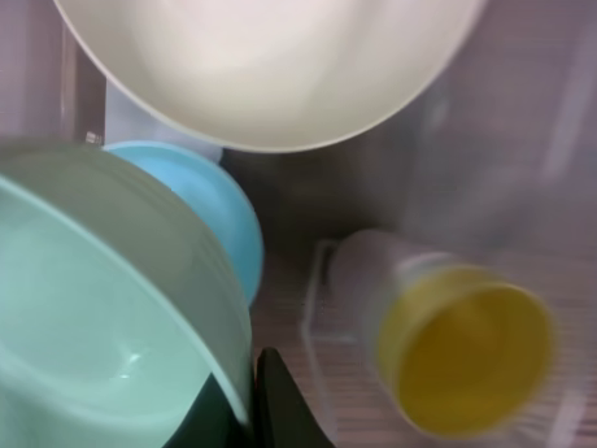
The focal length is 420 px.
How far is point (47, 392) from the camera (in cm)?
13.1
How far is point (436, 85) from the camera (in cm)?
28.2
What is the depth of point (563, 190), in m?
0.314
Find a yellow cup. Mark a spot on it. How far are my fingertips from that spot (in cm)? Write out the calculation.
Where the fingertips would meet: at (251, 367), depth ≈ 9.5 cm
Yellow cup: at (460, 398), depth ≈ 19.9 cm
Ahead = object depth - fingertip depth = 19.9 - 9.5 = 10.4 cm
Right of the fingertips ≈ 9.8 cm
Down from the fingertips ≈ 5.2 cm
Straight-line distance = √(ahead² + right² + down²) = √(10.4² + 9.8² + 5.2²) = 15.2 cm
